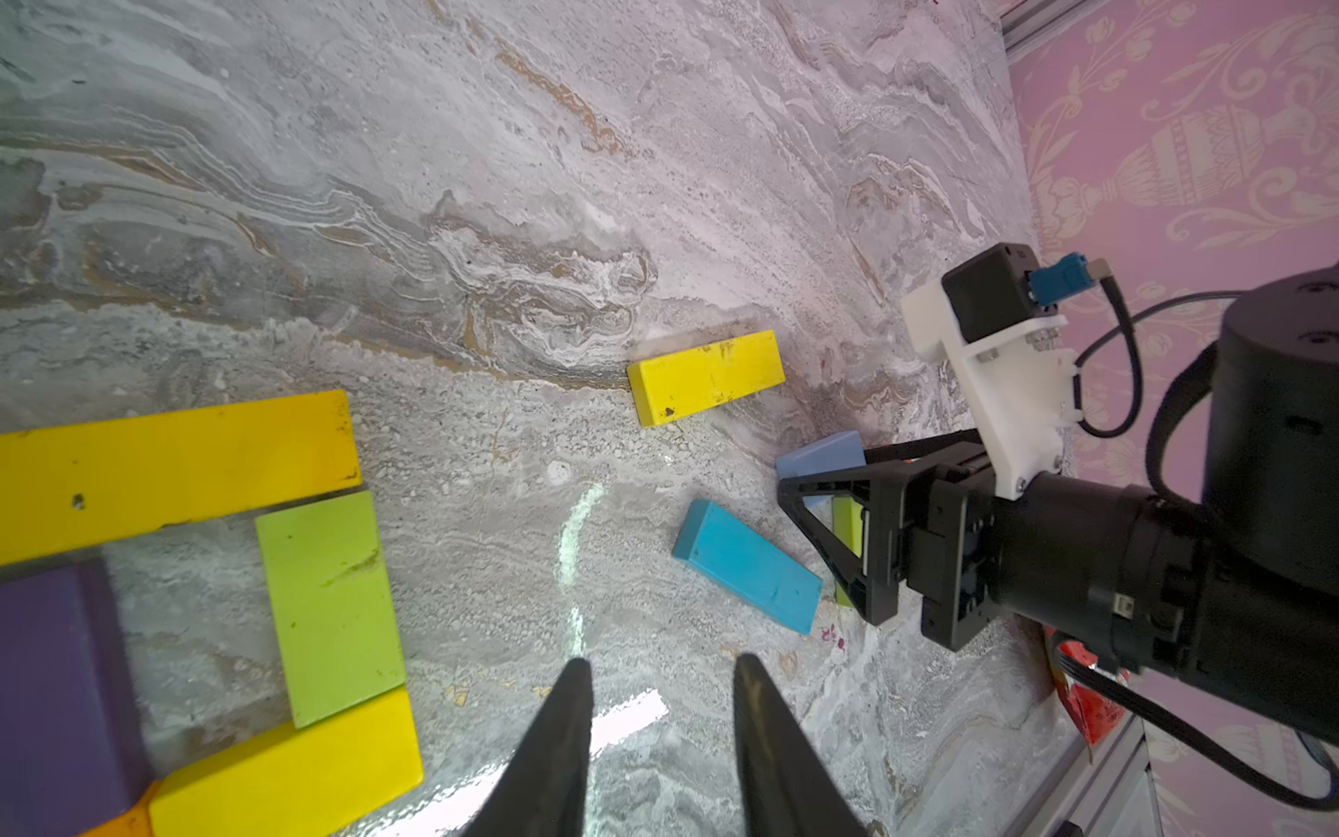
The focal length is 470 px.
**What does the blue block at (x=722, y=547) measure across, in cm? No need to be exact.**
Close to 3 centimeters.

